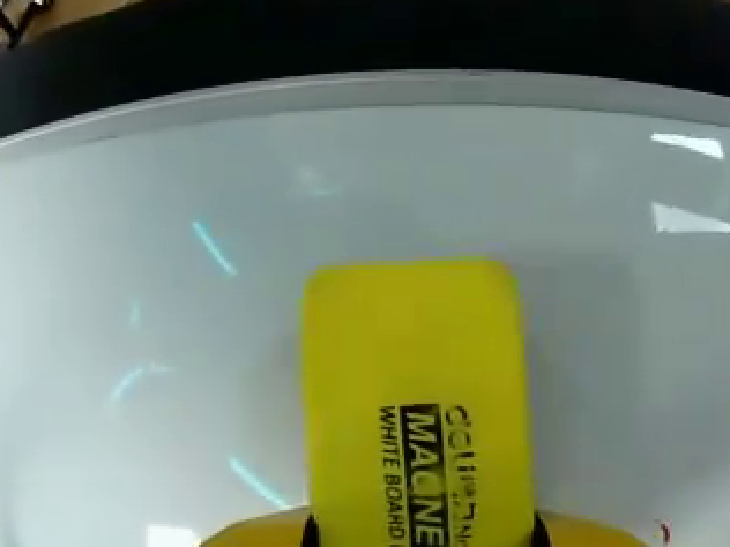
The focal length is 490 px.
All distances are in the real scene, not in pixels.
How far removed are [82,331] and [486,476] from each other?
0.135 m

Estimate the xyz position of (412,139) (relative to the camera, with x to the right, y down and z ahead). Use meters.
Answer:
(0.014, -0.043, 0.150)

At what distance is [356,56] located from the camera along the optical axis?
16.5 cm

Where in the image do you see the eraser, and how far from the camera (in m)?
[414, 460], 0.088 m

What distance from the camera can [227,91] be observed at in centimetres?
16.4

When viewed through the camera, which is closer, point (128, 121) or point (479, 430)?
point (479, 430)

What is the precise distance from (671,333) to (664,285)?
1.5cm

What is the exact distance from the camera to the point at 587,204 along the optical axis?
137mm

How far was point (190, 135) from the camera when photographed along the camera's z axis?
0.162 metres

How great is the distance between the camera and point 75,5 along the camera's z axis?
4.704ft

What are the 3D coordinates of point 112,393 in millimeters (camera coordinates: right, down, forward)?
(-82, 36, 137)

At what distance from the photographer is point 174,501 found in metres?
0.125

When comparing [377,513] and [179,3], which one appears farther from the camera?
[179,3]

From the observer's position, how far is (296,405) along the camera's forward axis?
0.425ft

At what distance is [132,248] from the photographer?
0.152m

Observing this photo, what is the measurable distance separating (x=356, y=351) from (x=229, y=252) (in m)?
0.069

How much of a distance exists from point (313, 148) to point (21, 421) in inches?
5.57
